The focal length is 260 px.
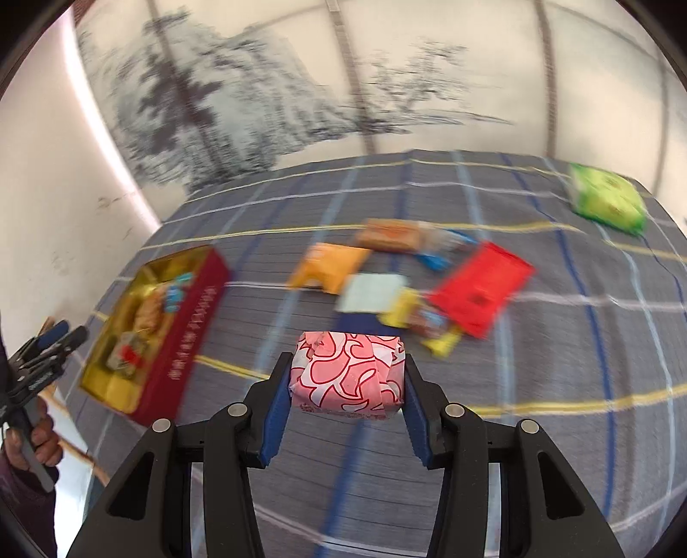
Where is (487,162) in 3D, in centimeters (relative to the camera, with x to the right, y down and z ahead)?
(27.4, -24.7, 40.7)

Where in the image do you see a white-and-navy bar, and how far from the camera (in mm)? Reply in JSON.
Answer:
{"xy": [371, 294], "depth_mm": 232}

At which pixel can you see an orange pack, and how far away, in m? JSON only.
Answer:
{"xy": [328, 266], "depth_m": 0.252}

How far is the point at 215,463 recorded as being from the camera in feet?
0.175

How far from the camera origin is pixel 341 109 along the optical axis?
56.8 centimetres

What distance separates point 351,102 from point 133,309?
660 mm

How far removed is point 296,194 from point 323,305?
0.289 meters

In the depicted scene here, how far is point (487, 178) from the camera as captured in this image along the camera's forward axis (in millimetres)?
365

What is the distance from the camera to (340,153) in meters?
0.664

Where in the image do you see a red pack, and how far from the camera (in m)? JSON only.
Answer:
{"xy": [480, 287], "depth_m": 0.211}

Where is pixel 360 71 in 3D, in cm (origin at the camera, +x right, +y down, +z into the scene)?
(3.8, -53.6, 47.7)

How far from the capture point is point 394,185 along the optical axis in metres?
0.399

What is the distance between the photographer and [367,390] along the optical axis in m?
0.099

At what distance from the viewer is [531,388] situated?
152 mm

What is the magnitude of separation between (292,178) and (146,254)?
0.402 m

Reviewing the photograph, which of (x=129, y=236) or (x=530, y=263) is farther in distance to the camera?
(x=129, y=236)

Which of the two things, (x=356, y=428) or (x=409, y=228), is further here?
(x=409, y=228)

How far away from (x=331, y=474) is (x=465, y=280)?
0.193 m

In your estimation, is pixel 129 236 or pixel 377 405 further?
pixel 129 236

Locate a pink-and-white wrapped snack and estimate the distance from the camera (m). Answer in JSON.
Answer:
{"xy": [348, 371], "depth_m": 0.104}

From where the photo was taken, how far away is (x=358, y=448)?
0.161 metres

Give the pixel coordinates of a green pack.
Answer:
(607, 199)
